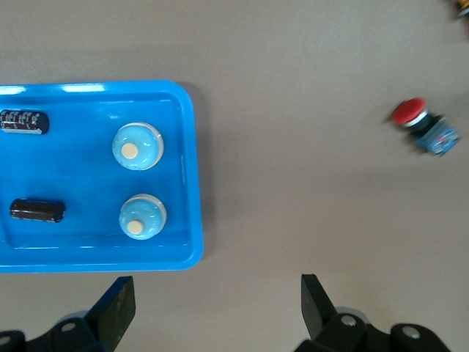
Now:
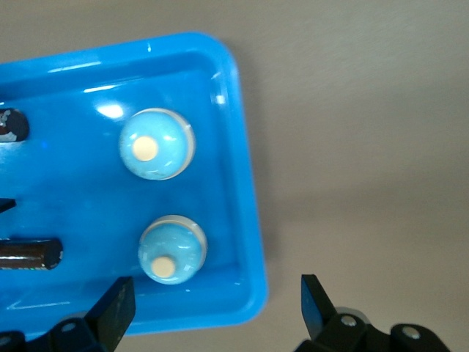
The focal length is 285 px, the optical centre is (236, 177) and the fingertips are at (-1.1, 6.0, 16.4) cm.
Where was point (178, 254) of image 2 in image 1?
[146, 220]
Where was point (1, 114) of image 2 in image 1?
[33, 116]
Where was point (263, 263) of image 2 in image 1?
[201, 233]
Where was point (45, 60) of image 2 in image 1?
[66, 85]
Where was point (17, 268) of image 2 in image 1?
[34, 219]
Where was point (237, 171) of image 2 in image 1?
[187, 170]
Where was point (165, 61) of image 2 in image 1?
[147, 94]
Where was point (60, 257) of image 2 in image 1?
[63, 215]
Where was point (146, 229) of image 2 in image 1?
[126, 202]
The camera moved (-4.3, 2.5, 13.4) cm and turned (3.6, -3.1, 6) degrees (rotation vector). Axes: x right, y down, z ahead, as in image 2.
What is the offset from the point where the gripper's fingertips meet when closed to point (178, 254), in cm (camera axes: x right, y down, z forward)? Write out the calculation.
In image 1: (146, 220)
Lens distortion: small, but there's too little parallax to triangulate reliably
Estimated depth ~ 25.0 cm
Right of the camera = (x - centre x) * depth / focal length = (178 - 236) * 25.0 / 285 = -5.1 cm
Down from the camera = (y - centre y) * depth / focal length = (254 - 177) * 25.0 / 285 = 6.8 cm
From the fingertips = (right, down, depth) - fingertips = (-5.1, 6.8, 25.0) - (-1.1, 6.0, 16.4) = (-4.0, 0.8, 8.6) cm
Between the fingers? no
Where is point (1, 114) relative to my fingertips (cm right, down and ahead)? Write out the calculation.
In image 1: (33, 116)
Lens distortion: small
With the camera's turn undone = (33, 116) rotated by (-3.6, 3.1, -6) degrees = (53, 156)
Disparity in x = 53 - 1 = 52 px
Pixels from centre = 53 - 236 = -183 px
Depth = (focal length * move right - pixels from centre * move ahead) / disparity = (285 * (-4.3) - (-183) * 13.4) / 52 = (-1225.5 - (-2452.2)) / 52 = 1226.7 / 52 = 23.6 cm
Right of the camera ~ -19.8 cm
Down from the camera ~ -5.3 cm
From the fingertips = (right, down, depth) - fingertips = (-19.8, -5.3, 23.6) - (-1.1, 6.0, 16.4) = (-18.7, -11.3, 7.2) cm
Between the fingers? no
